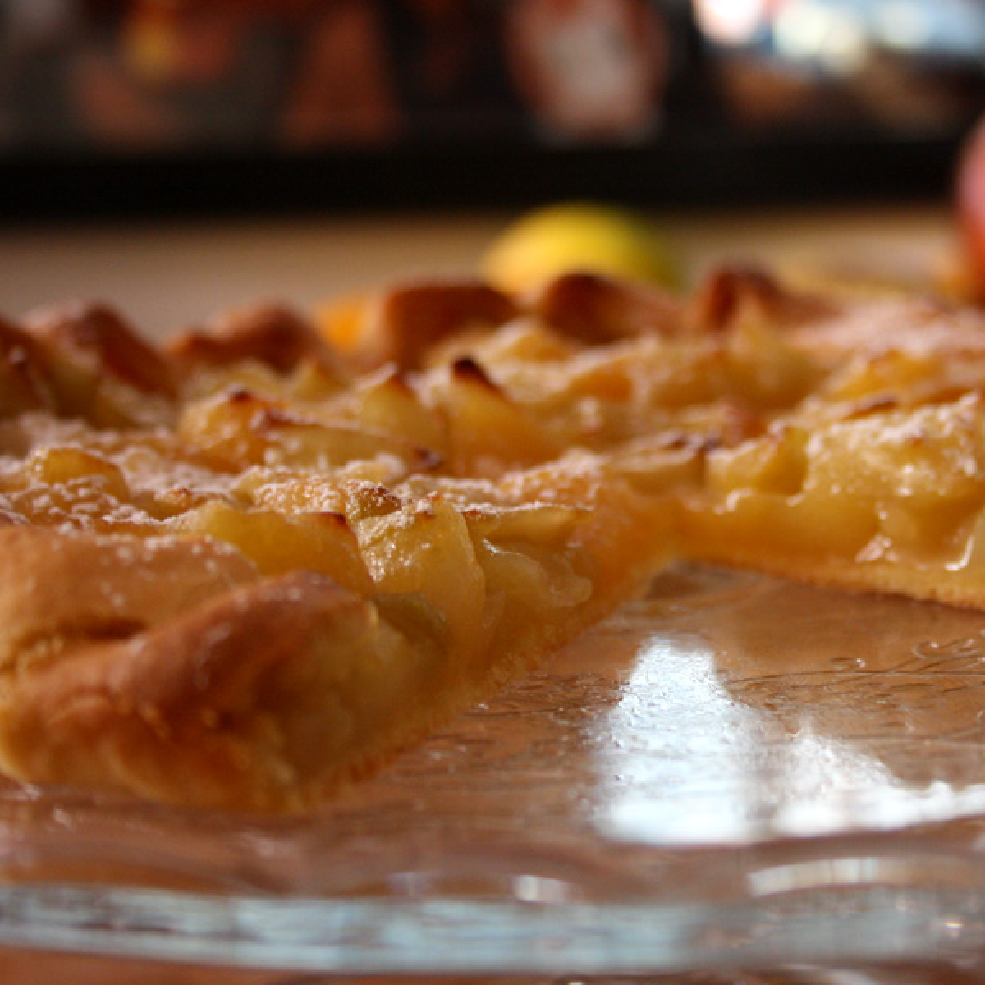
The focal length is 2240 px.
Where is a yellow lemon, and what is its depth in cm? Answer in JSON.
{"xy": [580, 248], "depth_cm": 78.6}
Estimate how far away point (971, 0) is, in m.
1.03
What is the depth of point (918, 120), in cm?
105.2
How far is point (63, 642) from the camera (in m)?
0.34
